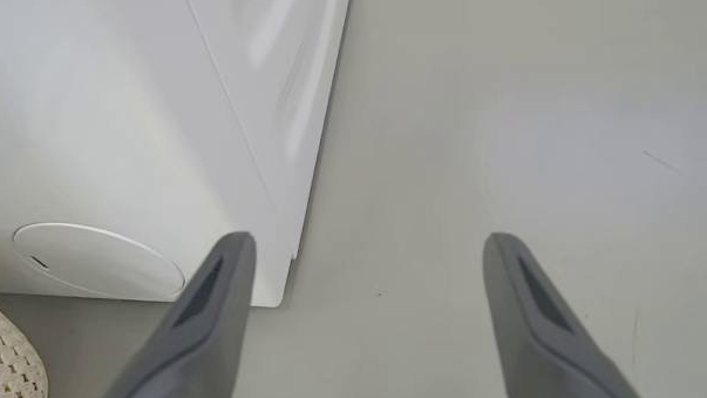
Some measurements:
Checking: how far is the spot at (443, 34) from my camera right now?
55.3 cm
Give the depth of the spot at (507, 150) relative to the camera.
46.0 cm
Which of the spot at (383, 257) and the spot at (235, 40) is the camera farther from?
the spot at (383, 257)
Determine whether the spot at (151, 106) is positioned farther from the camera than the spot at (206, 150). (Y/N)
N
How far is the spot at (443, 34) away from the spot at (235, 40)?
31.0 cm
Quick one: depth of the spot at (406, 352)?
37.7 cm
